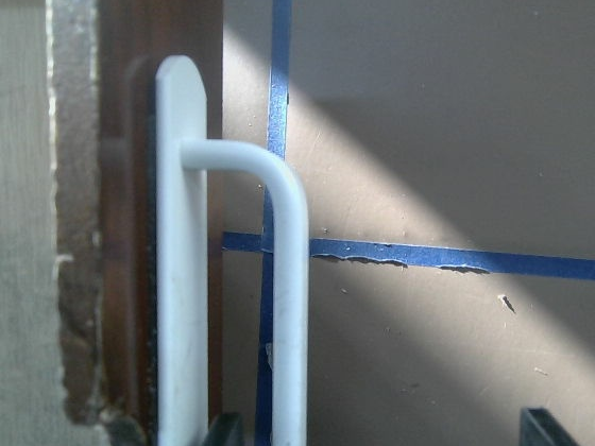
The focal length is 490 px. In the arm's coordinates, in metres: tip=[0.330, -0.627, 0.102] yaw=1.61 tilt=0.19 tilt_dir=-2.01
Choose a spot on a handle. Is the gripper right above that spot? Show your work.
Handle: pixel (288, 309)
Going straight down, the gripper lands at: (399, 353)
Gap right in the picture ~ -0.017 m
Gap up in the picture ~ 0.043 m
Picture right, in the arm's axes = (cos(yaw), sin(yaw)) = (cos(1.61), sin(1.61)) = (-0.039, 0.999)
Picture up, in the arm's axes = (-sin(yaw), cos(yaw)) = (-0.999, -0.039)
Move = gap right * picture right + gap up * picture up = -0.017 * (-0.039, 0.999) + 0.043 * (-0.999, -0.039) = (-0.042, -0.019) m
Goal = tip + move = (0.330, -0.627) + (-0.042, -0.019) = (0.288, -0.646) m
Distance to move = sqrt((-0.042)**2 + (-0.019)**2) = 0.046 m
Lined up (within 0.02 m)? 0.046 >= 0.02, so no
